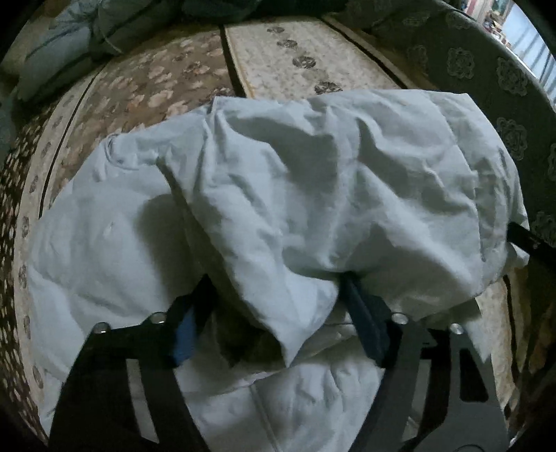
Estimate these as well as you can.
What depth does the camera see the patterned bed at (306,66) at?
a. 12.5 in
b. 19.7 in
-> a
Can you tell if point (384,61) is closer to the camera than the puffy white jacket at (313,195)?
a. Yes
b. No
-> b
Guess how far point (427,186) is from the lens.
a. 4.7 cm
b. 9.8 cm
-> b
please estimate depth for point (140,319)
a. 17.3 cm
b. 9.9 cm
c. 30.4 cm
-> b
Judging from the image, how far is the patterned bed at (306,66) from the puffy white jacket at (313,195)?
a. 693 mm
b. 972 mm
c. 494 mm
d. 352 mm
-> d
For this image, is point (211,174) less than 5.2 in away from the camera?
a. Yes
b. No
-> a
